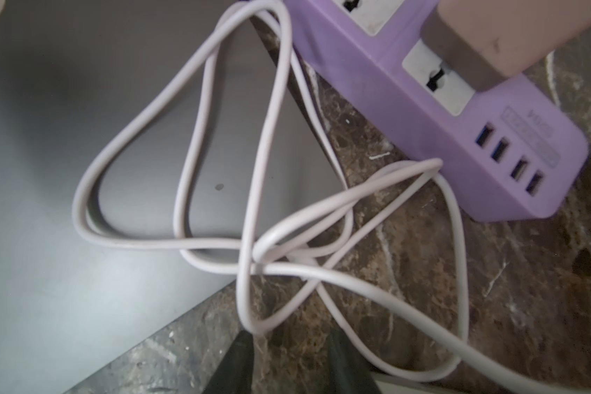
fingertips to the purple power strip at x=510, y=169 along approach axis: 0.040 m.
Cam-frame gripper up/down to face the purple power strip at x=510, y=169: Up.
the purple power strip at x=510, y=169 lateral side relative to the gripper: Right.
